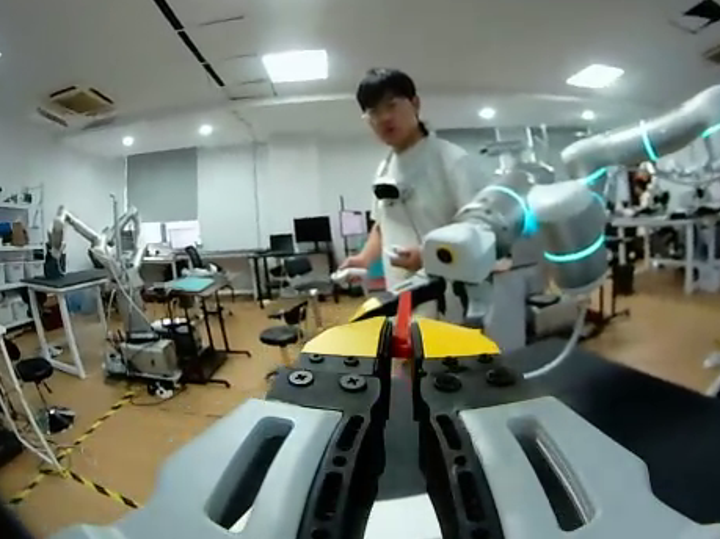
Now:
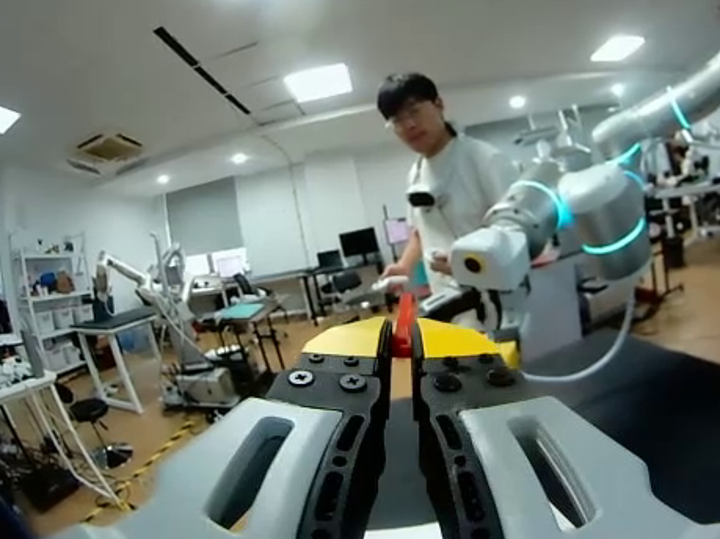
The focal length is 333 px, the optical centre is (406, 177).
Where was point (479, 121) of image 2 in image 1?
[447, 126]
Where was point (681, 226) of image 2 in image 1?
[633, 255]
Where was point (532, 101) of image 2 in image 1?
[501, 114]
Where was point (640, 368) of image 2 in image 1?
[585, 377]
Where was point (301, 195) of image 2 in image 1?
[261, 175]
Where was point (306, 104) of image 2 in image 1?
[280, 85]
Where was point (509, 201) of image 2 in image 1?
[480, 202]
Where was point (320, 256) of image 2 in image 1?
[273, 238]
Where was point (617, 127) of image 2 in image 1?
[585, 150]
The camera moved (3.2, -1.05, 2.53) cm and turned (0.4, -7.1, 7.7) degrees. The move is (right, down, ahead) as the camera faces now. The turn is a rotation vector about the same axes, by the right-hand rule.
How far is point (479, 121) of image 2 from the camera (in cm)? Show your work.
Same point in image 1: (447, 126)
Lens distortion: small
With the camera's turn undone = (447, 126) rotated by (-0.4, 7.1, -7.7) degrees = (482, 119)
Shift in x = 482 − 479 = 3 px, too small to triangulate
Depth ≈ 516.0 cm
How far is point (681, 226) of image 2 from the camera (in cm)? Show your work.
Same point in image 1: (633, 255)
Lens distortion: too large to triangulate
Depth ≈ 350.2 cm
